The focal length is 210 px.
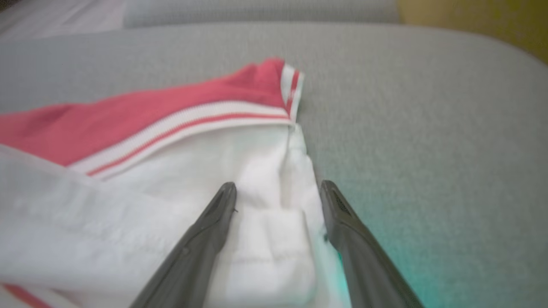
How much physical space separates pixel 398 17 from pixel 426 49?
0.295 metres

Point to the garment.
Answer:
[171, 107]

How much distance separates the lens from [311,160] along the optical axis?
0.112 meters

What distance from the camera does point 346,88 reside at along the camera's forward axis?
141 millimetres

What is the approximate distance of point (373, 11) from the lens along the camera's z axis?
36.3 cm

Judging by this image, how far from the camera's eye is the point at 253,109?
118 millimetres

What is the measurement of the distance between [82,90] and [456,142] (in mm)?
253

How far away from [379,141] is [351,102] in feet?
0.106

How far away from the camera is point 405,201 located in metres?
0.101

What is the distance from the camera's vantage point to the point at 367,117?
0.415 feet

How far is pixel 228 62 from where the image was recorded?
167 millimetres

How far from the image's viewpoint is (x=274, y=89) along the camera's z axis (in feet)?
0.426

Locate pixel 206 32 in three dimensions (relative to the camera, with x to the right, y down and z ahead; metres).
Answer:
(-0.065, -0.132, 0.199)

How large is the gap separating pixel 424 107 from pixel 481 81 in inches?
2.78

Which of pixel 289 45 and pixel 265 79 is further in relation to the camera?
pixel 289 45

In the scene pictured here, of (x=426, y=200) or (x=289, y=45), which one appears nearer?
(x=426, y=200)

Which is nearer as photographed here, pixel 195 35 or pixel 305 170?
pixel 305 170

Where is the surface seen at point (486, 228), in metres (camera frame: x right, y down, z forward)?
(0.099, 0.027, 0.095)
